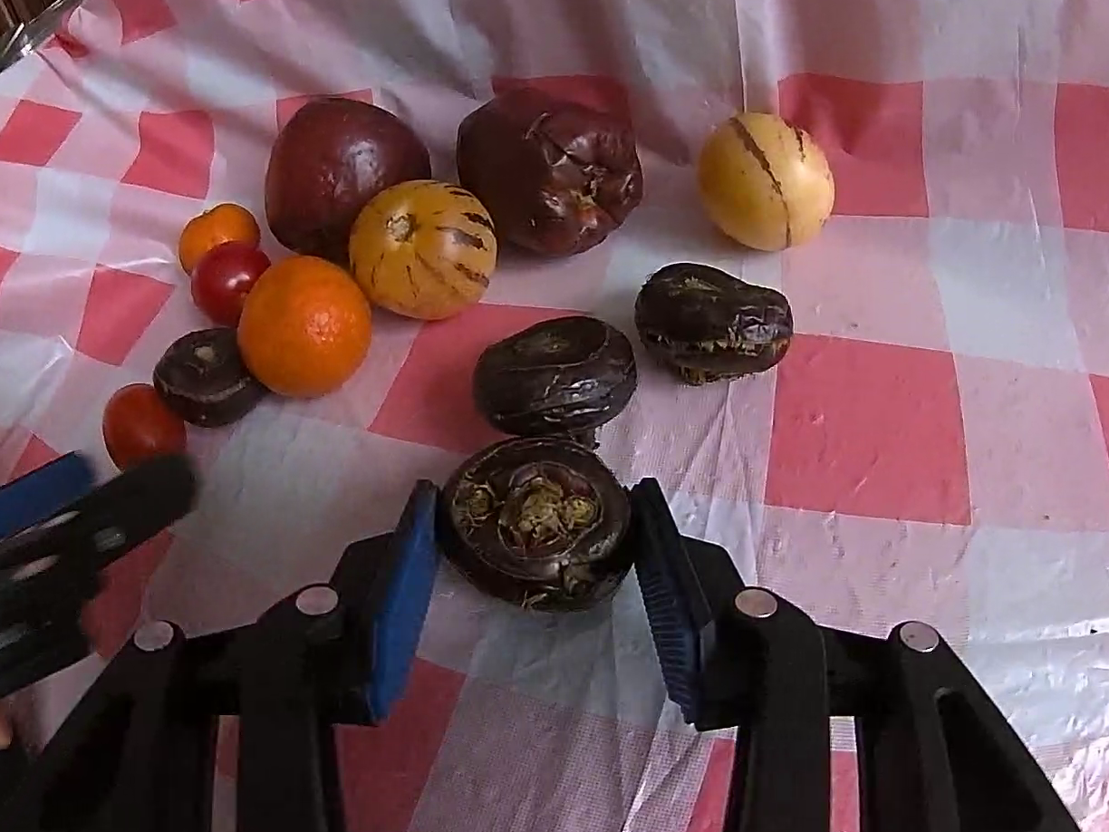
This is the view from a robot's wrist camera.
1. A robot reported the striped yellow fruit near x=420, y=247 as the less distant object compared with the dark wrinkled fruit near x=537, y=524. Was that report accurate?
No
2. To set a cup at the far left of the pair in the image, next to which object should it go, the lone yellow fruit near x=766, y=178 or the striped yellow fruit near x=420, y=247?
The striped yellow fruit
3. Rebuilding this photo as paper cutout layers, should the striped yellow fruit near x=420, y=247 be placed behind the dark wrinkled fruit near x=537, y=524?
Yes
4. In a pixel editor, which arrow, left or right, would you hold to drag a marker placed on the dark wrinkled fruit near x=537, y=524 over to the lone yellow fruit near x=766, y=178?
Right
